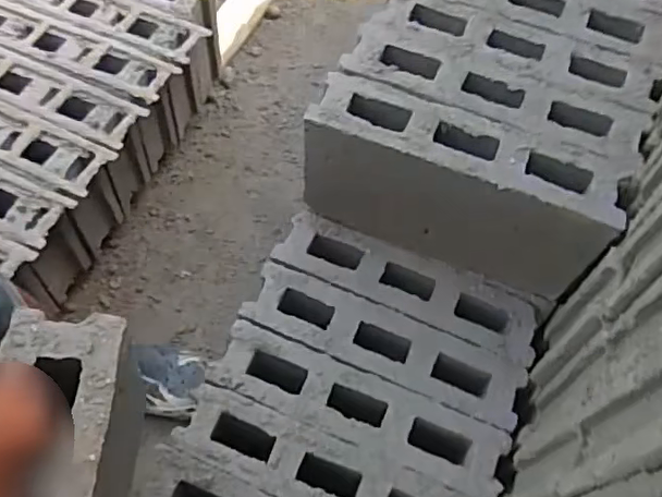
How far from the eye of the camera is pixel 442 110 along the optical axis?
2.628ft

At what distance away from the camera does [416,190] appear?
79.7 centimetres

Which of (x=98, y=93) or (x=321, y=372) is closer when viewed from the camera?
(x=321, y=372)

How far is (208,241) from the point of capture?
116.4cm

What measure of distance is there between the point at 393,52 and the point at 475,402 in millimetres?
483

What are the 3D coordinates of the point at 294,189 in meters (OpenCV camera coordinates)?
(-0.077, -0.123, 1.280)

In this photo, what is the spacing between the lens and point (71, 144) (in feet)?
3.05

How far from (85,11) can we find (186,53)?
216 mm

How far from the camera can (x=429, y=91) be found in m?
0.82

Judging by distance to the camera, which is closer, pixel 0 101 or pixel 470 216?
pixel 470 216

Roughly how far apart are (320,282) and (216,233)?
0.36m

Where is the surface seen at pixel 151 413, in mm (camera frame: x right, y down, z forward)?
(-282, 260, 933)

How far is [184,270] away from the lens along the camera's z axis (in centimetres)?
112.6

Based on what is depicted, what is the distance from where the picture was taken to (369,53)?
83.4cm

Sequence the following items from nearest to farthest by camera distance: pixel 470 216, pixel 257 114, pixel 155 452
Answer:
pixel 155 452 → pixel 470 216 → pixel 257 114

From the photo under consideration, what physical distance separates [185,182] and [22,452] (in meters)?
0.87

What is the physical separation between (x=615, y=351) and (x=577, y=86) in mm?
395

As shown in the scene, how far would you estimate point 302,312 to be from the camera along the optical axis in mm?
858

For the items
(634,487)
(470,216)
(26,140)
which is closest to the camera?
(634,487)

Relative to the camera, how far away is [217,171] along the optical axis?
49.62 inches

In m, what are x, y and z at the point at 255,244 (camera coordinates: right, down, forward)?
(-0.146, -0.006, 1.168)

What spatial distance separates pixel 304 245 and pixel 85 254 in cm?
39.1

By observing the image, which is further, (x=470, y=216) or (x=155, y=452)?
(x=470, y=216)
